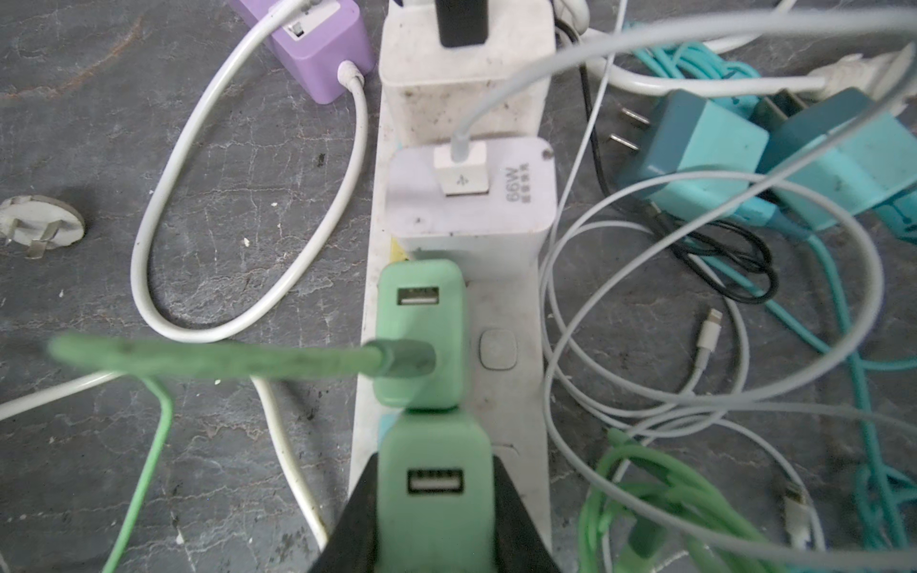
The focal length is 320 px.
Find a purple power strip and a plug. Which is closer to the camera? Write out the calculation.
Purple power strip: at (310, 54), depth ≈ 18.4 cm
Plug: at (488, 229), depth ≈ 8.9 cm
Depths: 8.9 < 18.4
Closer to the camera: plug
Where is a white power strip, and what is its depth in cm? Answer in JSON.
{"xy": [504, 397], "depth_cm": 12.4}
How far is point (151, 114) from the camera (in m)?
0.22
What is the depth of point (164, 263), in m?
0.19
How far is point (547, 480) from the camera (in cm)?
11.8
